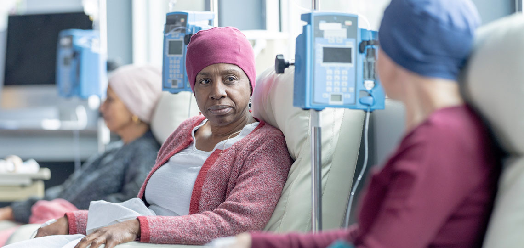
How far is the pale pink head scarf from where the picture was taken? 10.3 ft
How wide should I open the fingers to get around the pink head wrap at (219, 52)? 0.6 ft
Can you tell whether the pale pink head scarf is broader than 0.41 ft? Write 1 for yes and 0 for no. 1
